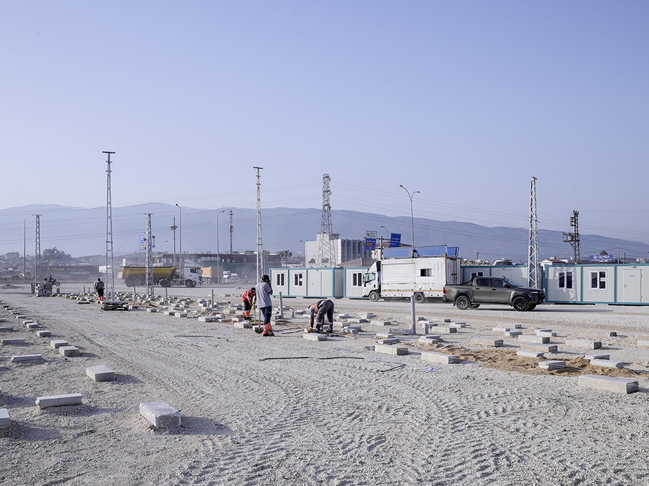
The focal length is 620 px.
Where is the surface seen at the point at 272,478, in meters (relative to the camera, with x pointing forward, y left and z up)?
(5.24, 0.44, -1.98)

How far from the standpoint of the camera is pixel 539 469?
5495mm

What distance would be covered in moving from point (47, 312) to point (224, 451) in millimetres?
24741

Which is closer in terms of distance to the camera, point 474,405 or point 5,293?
point 474,405

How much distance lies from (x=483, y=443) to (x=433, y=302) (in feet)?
105

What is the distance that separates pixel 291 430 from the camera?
674 centimetres

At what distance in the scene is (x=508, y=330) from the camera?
1832 cm

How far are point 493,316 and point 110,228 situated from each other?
18.8 metres

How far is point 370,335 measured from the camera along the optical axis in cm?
1730

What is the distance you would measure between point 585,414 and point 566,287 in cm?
2932

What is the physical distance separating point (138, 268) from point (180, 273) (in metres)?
5.53

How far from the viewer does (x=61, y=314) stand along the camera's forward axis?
2638 centimetres

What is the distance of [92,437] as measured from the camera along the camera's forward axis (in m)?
6.49

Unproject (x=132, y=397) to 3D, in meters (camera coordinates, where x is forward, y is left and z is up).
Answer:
(8.51, 2.64, -2.14)

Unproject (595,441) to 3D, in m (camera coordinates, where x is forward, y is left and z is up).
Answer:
(6.36, -2.74, -2.01)

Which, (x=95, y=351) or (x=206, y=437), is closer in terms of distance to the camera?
(x=206, y=437)

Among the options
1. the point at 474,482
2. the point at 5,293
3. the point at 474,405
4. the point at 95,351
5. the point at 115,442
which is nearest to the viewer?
the point at 474,482

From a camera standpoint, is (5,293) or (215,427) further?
(5,293)

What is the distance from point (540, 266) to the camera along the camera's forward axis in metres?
35.8

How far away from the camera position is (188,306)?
113 ft

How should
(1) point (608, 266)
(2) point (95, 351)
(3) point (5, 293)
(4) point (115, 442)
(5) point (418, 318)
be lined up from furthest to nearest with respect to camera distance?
(3) point (5, 293) → (1) point (608, 266) → (5) point (418, 318) → (2) point (95, 351) → (4) point (115, 442)

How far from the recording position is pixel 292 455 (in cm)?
584

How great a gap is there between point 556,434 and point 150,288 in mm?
47615
